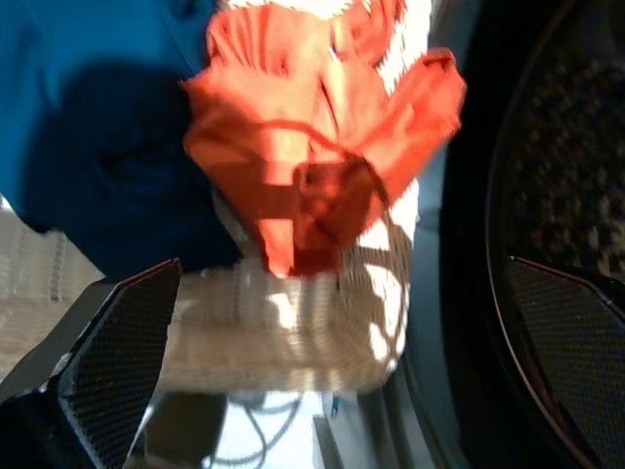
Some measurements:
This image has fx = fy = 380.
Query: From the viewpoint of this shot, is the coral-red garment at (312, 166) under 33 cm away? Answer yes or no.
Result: yes
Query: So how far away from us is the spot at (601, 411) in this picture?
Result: 7.6 cm
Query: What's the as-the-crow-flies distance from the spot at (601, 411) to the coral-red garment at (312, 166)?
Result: 19.6 cm
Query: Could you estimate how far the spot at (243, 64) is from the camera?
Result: 24.8 cm
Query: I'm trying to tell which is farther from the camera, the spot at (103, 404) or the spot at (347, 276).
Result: the spot at (347, 276)
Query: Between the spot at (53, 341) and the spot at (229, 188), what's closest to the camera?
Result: the spot at (53, 341)
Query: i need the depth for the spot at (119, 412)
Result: 7.6 cm
